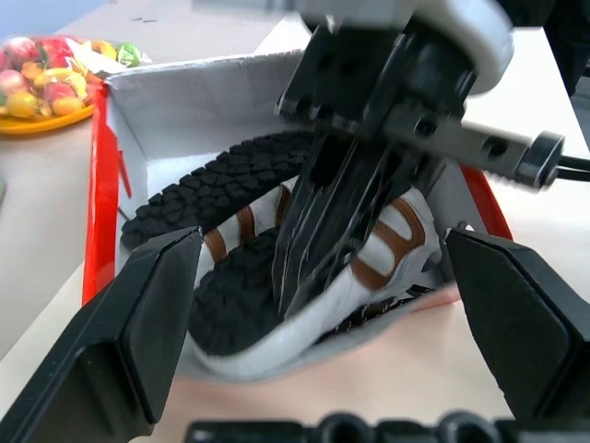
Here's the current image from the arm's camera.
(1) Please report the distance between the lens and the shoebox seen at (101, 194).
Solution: Around 188 mm.
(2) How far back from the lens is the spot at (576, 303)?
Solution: Around 64 mm.
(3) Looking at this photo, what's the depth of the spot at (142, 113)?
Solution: Around 259 mm.
